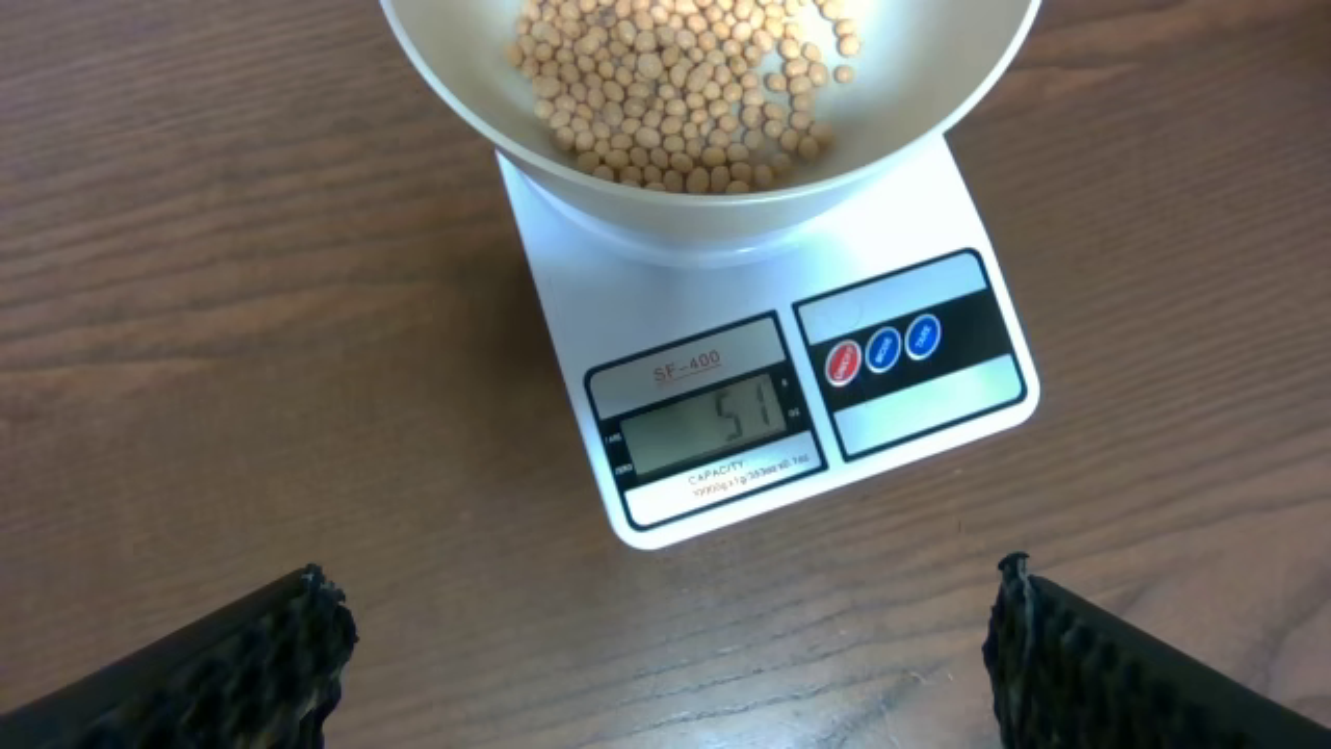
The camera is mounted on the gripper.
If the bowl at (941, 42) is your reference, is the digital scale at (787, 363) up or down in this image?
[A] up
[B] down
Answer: B
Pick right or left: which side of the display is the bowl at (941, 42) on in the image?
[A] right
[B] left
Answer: A
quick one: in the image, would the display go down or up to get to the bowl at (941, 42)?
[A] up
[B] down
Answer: A
